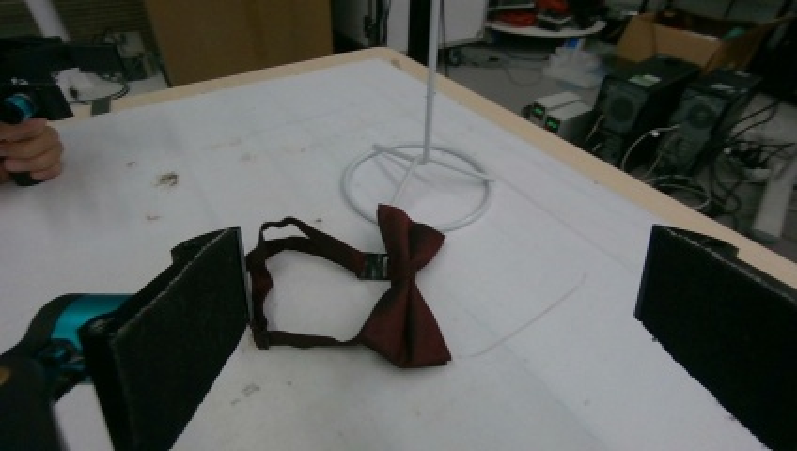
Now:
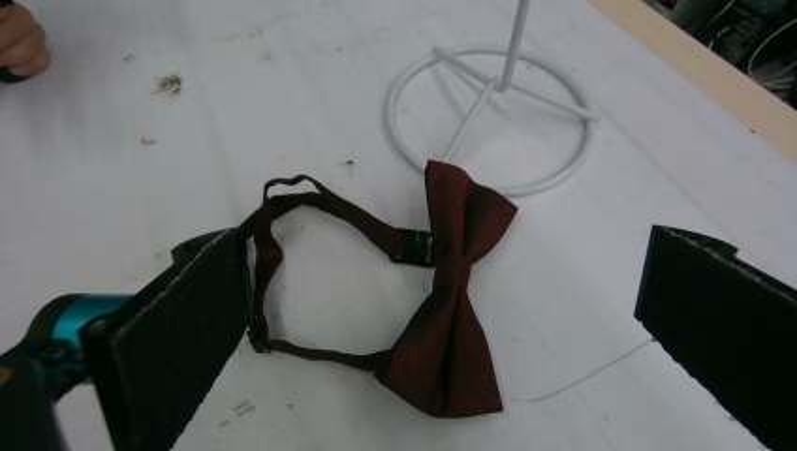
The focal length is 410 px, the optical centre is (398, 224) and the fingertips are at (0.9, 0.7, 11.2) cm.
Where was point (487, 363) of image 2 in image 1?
[437, 330]
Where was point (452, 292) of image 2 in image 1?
[405, 283]
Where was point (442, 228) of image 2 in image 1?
[393, 245]
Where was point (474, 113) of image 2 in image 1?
[405, 182]
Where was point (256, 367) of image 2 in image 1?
[258, 360]
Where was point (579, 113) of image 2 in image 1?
[481, 177]
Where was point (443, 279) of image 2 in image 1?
[397, 275]
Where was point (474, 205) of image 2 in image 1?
[414, 234]
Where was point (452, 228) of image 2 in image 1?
[400, 245]
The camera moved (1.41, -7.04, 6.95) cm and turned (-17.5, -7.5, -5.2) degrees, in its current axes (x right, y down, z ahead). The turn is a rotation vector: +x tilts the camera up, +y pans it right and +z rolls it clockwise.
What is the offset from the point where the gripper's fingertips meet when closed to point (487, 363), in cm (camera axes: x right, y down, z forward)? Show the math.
In image 1: (437, 330)
Lens distortion: small
Without the rotation = (437, 330) rotated by (17.5, 7.5, 5.2) degrees = (486, 209)
Parallax in y = 209 - 363 = -154 px
Pixels from centre = 209 - 224 = -15 px
Depth = (focal length * move down - pixels from centre * move ahead) / parallax = (410 * (-7.04) - (-15) * 6.95) / (-154) = (-2886.4 - (-104.25)) / (-154) = -2782.15 / (-154) = 18.1 cm
Right of the camera = (x - centre x) * depth / focal length = (487 - 398) * 18.1 / 410 = 3.9 cm
Down from the camera = (y - centre y) * depth / focal length = (363 - 224) * 18.1 / 410 = 6.1 cm
Offset = (right, down, depth) - fingertips = (3.9, 6.1, 18.1) - (0.9, 0.7, 11.2) = (3.0, 5.4, 6.9) cm
Is that point where the fingertips would close? no
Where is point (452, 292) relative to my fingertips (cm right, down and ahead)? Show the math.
In image 1: (405, 283)
Lens distortion: small
Without the rotation = (405, 283) rotated by (17.5, 7.5, 5.2) degrees = (460, 160)
Parallax in y = 160 - 292 = -132 px
Pixels from centre = 160 - 224 = -64 px
Depth = (focal length * move down - pixels from centre * move ahead) / parallax = (410 * (-7.04) - (-64) * 6.95) / (-132) = (-2886.4 - (-444.8)) / (-132) = -2441.6 / (-132) = 18.5 cm
Right of the camera = (x - centre x) * depth / focal length = (452 - 398) * 18.5 / 410 = 2.4 cm
Down from the camera = (y - centre y) * depth / focal length = (292 - 224) * 18.5 / 410 = 3.1 cm
Offset = (right, down, depth) - fingertips = (2.4, 3.1, 18.5) - (0.9, 0.7, 11.2) = (1.5, 2.4, 7.3) cm
Is that point where the fingertips would close? no
